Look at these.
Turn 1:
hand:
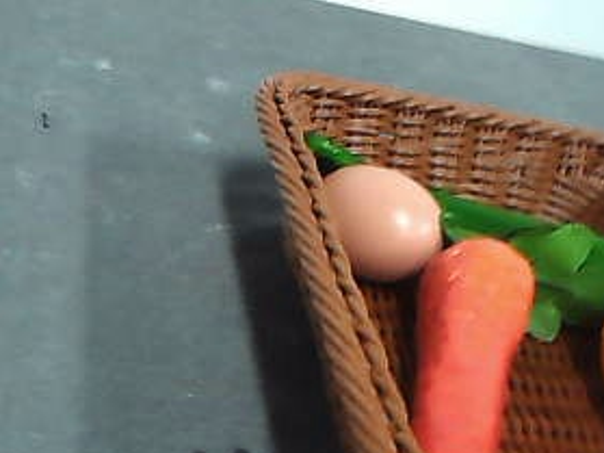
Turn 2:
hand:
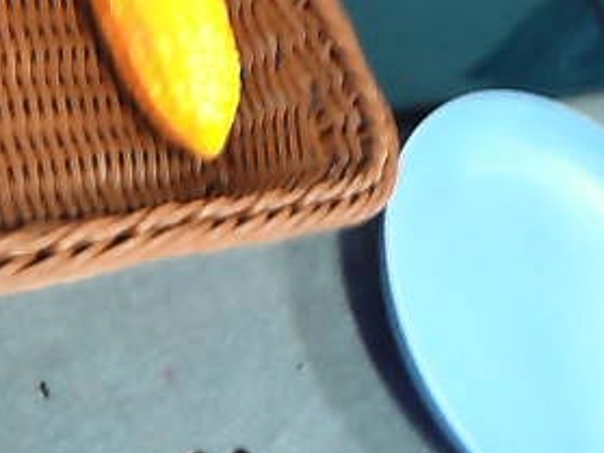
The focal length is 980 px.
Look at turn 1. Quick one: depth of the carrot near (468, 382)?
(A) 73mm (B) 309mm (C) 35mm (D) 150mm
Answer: (B) 309mm
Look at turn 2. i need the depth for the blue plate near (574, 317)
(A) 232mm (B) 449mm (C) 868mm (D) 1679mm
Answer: (B) 449mm
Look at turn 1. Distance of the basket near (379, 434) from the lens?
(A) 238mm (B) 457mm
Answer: (A) 238mm
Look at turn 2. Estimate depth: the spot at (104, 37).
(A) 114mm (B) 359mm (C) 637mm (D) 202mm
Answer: (B) 359mm
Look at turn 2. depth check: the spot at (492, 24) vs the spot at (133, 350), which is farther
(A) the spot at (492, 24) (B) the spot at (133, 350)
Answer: (A) the spot at (492, 24)
